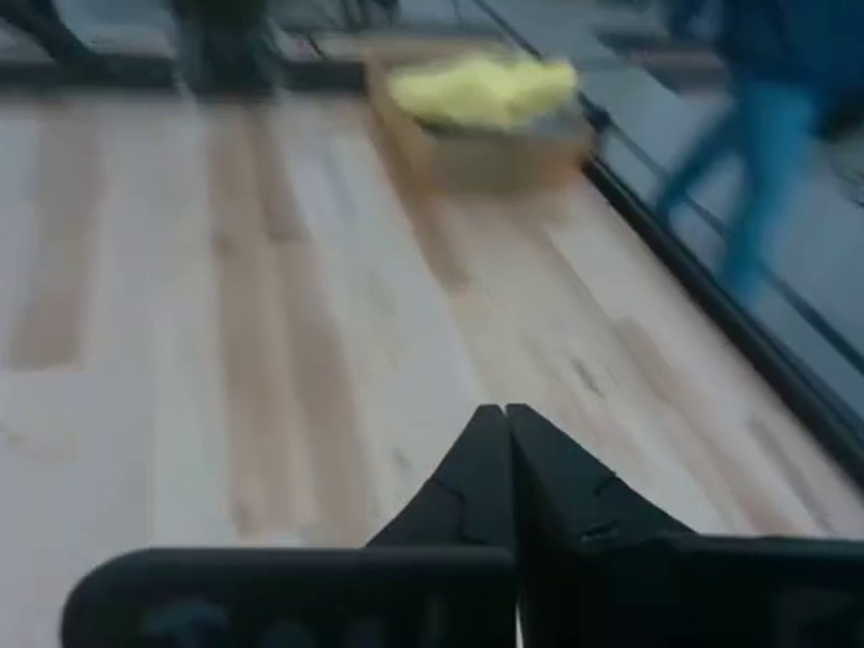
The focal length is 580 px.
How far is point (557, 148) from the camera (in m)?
0.578
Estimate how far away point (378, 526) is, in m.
0.331
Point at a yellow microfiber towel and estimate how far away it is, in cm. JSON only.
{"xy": [483, 90], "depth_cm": 52.7}
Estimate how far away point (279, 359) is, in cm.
40.8
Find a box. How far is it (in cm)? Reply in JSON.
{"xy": [467, 161], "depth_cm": 55.7}
